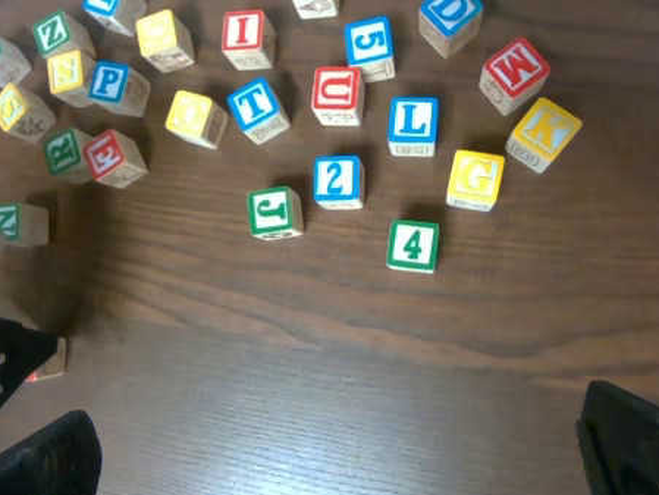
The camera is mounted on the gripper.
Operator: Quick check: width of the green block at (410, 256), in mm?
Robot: The width across the green block at (410, 256) works out to 29 millimetres.
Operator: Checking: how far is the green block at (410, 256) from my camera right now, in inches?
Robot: The green block at (410, 256) has a depth from the camera of 12 inches.
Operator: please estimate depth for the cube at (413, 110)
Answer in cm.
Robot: From where the picture was taken, the cube at (413, 110) is about 31 centimetres away.
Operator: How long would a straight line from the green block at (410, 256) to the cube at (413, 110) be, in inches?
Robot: Taking depth into account, the green block at (410, 256) and the cube at (413, 110) are 4 inches apart.
